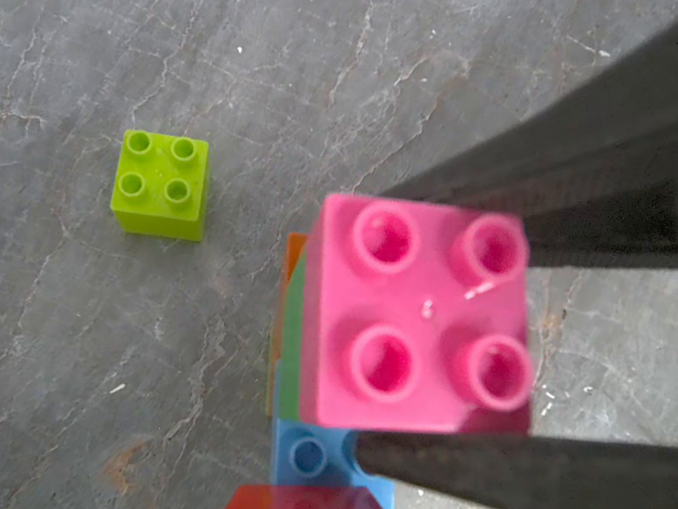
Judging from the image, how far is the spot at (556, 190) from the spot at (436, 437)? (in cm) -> Estimated: 3.6 centimetres.
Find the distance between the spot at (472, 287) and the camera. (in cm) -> Roughly 6.7 centimetres.
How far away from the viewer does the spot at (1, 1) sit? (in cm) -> It's about 20.0 centimetres away.
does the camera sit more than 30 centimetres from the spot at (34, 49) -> No.
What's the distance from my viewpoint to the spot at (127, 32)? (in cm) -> I'd say 20.9 centimetres.
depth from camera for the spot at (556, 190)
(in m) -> About 0.067 metres.
